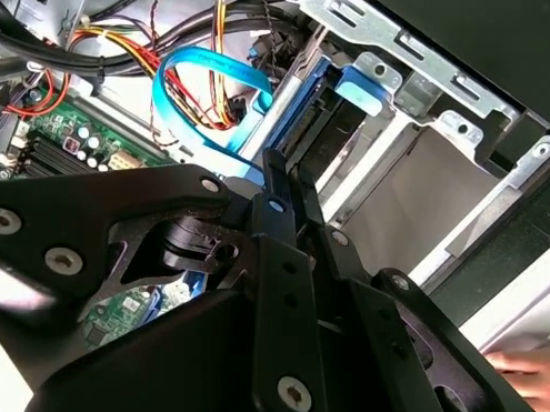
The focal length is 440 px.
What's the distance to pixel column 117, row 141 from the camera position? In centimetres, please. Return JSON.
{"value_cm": 31.7}
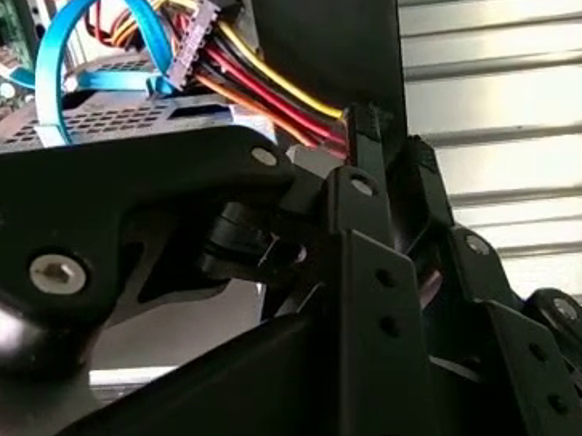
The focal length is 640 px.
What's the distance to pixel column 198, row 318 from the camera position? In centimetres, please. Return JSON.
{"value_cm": 24.7}
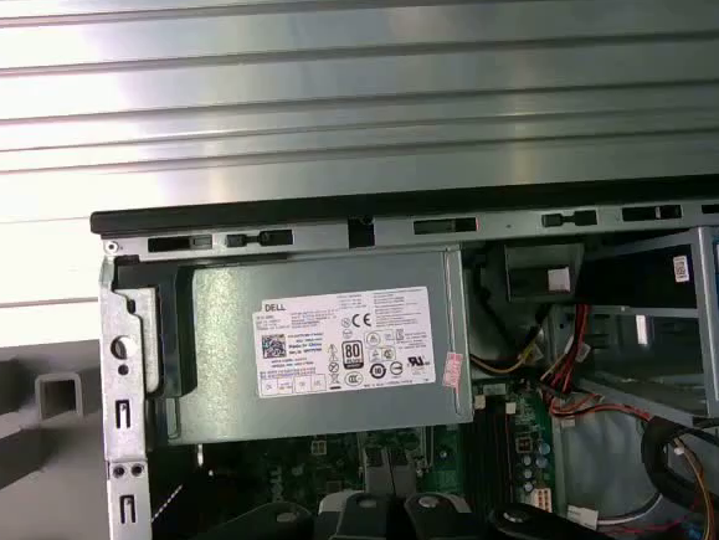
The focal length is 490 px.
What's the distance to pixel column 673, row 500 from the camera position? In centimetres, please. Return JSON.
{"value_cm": 32.1}
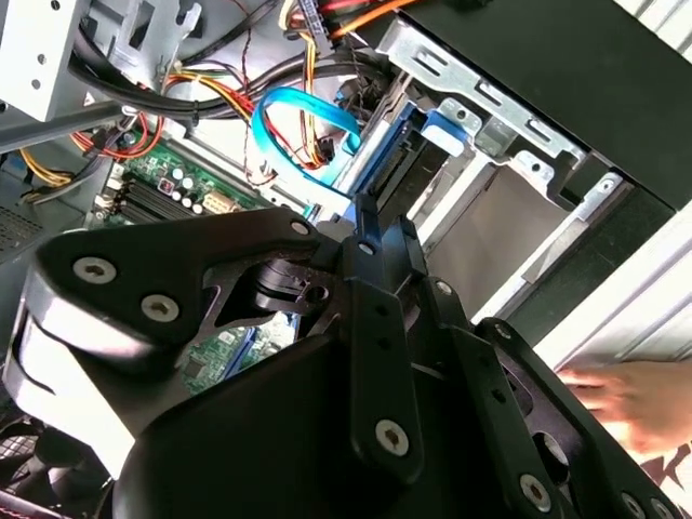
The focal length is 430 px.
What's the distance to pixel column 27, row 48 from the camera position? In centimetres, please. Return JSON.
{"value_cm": 15.5}
